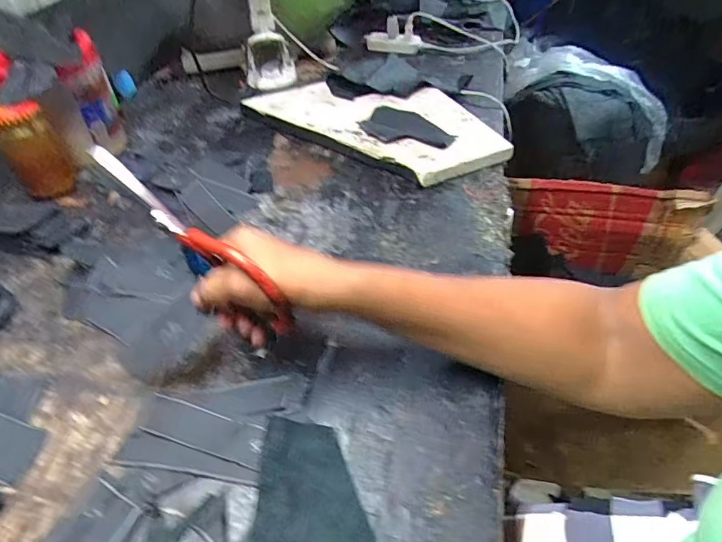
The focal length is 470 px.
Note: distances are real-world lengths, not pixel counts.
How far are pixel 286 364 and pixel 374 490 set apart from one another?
0.417 feet

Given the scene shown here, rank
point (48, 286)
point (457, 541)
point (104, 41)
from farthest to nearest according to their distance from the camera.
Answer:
1. point (104, 41)
2. point (48, 286)
3. point (457, 541)

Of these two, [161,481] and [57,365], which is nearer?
[161,481]

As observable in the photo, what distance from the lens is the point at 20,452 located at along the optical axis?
13.70 inches

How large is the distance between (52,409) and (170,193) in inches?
10.61

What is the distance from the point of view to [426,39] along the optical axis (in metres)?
0.888

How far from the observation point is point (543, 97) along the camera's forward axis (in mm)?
1133

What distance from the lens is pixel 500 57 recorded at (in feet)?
2.778

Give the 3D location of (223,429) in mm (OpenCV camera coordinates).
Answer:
(-104, 119, 351)

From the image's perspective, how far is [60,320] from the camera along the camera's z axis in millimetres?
443

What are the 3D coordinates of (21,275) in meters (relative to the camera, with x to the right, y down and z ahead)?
(-0.356, 0.005, 0.491)

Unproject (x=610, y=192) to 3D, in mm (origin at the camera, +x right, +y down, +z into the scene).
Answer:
(378, -120, 708)

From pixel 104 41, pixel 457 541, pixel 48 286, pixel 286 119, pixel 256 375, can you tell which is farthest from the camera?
pixel 104 41

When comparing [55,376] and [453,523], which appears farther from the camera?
[55,376]

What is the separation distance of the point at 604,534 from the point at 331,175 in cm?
46.4

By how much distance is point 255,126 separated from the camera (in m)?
0.688

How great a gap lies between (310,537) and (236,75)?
0.778 meters

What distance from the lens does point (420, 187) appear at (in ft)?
1.887

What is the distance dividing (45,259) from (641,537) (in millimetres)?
605

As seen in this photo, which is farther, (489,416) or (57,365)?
(57,365)

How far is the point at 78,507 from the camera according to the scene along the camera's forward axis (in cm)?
31.4

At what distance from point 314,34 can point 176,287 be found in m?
0.624

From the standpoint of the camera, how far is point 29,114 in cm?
53.0
